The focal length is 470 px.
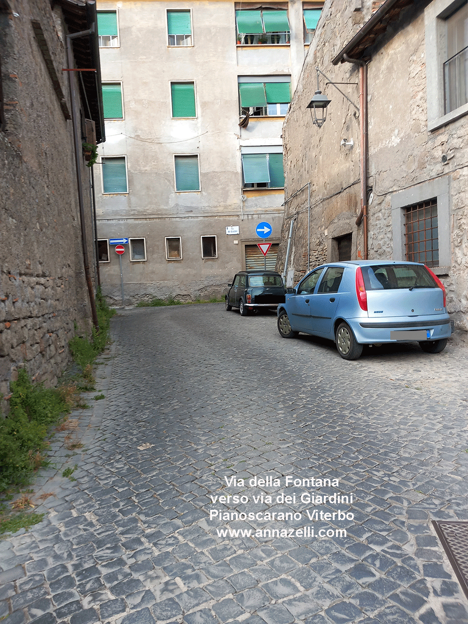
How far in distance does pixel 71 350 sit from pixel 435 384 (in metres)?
5.26

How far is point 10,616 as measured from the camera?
2.11 metres

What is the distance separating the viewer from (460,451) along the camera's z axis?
12.0 feet

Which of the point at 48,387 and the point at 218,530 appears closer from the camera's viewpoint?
the point at 218,530

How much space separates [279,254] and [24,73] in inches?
634

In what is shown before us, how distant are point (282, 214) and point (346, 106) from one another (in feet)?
35.3

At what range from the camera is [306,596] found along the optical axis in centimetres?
215

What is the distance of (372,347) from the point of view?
27.2ft

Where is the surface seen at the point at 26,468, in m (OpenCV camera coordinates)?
(-1.56, 1.17, 3.50)

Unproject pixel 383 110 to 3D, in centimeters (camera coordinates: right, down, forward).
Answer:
(343, -463, 1074)

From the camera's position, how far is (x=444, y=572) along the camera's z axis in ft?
7.45

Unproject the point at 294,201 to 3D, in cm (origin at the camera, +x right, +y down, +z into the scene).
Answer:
(247, -453, 1920)

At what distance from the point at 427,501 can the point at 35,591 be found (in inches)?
89.7

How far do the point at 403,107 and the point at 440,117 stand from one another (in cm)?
153

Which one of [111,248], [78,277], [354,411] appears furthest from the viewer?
[111,248]

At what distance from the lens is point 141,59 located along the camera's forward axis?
23172mm

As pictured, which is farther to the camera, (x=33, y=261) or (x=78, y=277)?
(x=78, y=277)

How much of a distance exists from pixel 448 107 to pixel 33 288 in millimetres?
7962

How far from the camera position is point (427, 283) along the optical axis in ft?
23.3

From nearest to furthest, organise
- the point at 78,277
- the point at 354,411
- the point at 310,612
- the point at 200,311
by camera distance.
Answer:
the point at 310,612 < the point at 354,411 < the point at 78,277 < the point at 200,311

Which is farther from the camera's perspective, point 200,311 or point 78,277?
point 200,311

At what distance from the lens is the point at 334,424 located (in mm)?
4367

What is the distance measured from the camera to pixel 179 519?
2832 millimetres
